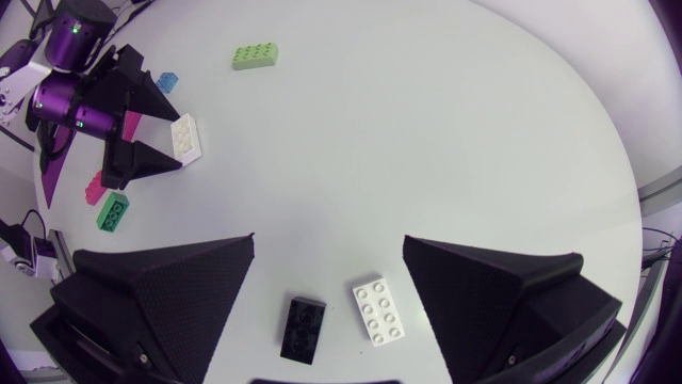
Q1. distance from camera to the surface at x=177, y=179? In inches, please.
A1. 10.6

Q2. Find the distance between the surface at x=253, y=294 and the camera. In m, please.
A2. 0.223

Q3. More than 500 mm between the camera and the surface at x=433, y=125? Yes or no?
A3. no

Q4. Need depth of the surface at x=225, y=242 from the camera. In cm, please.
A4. 8.8

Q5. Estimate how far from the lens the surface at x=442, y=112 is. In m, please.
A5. 0.269

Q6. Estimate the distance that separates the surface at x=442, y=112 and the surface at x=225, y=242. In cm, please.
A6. 27.6

